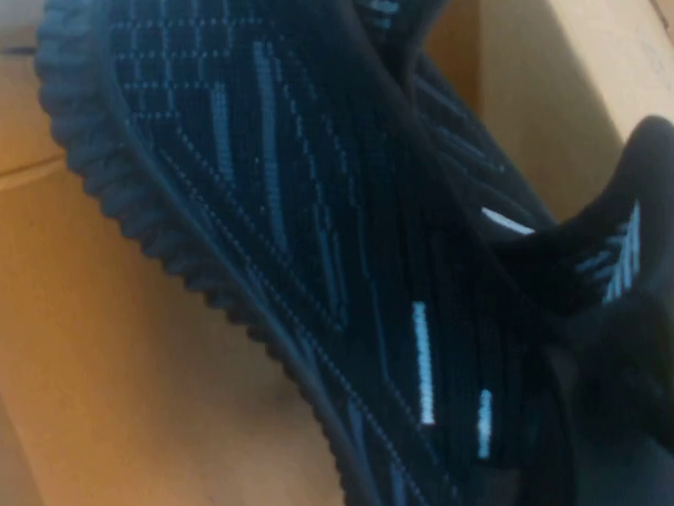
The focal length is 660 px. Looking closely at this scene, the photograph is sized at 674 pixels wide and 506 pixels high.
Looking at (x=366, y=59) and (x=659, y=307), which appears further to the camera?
(x=366, y=59)

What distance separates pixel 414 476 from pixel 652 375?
0.144 feet

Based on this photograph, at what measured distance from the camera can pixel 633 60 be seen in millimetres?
253

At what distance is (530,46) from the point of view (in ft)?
0.750

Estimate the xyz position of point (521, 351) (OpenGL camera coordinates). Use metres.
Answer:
(0.031, -0.017, -0.113)

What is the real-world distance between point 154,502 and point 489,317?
183mm

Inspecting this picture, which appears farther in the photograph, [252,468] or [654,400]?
[252,468]

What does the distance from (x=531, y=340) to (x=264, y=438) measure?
0.181m

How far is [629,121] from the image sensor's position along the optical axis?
0.732ft

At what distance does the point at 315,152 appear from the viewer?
0.129 m

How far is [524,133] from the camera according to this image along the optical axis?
24.6cm

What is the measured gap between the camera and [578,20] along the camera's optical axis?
22.5 cm

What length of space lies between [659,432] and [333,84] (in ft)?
0.266

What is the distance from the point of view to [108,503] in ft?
0.789

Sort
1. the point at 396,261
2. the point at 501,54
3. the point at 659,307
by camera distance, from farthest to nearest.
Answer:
the point at 501,54 → the point at 396,261 → the point at 659,307

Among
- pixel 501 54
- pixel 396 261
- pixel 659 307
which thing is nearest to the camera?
pixel 659 307

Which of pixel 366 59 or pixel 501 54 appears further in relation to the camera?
pixel 501 54

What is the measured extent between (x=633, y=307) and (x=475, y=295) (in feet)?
0.100

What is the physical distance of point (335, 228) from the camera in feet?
0.418

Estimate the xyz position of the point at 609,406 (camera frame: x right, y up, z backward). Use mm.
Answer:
(38, -21, -93)

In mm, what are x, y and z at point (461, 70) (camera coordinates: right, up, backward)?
(48, 71, -261)

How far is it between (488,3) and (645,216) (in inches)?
6.40

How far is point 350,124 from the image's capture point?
12.8 centimetres
